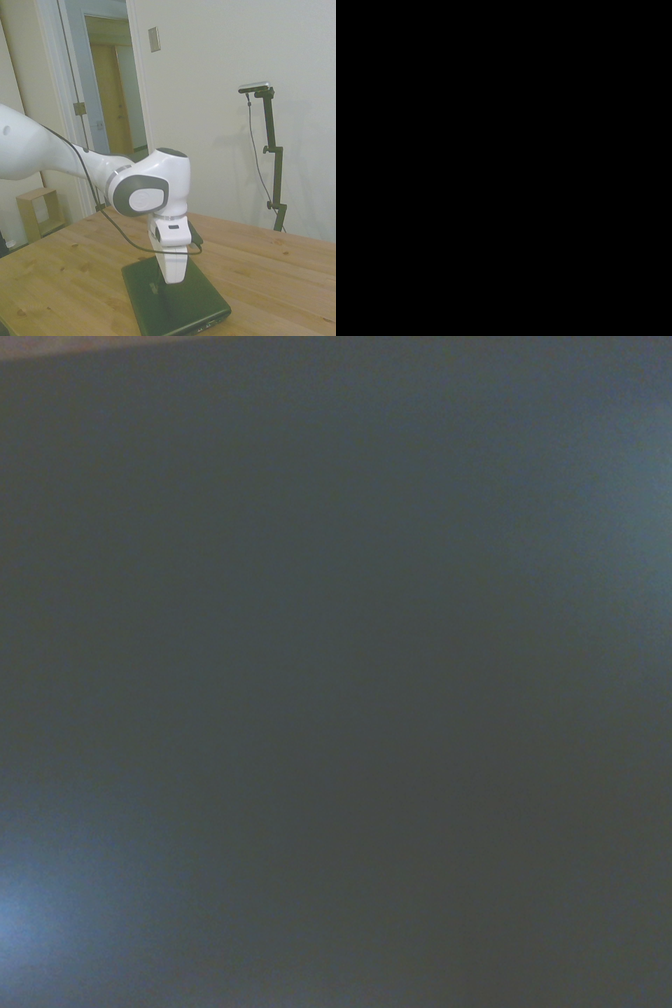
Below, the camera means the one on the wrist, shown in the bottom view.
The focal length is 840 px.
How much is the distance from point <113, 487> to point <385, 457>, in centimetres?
5 centimetres
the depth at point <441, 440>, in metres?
0.16 metres
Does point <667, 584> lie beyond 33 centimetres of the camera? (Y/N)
N
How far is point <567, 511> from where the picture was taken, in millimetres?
163 millimetres
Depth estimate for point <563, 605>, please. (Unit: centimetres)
17 centimetres
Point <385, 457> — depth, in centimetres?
16 centimetres
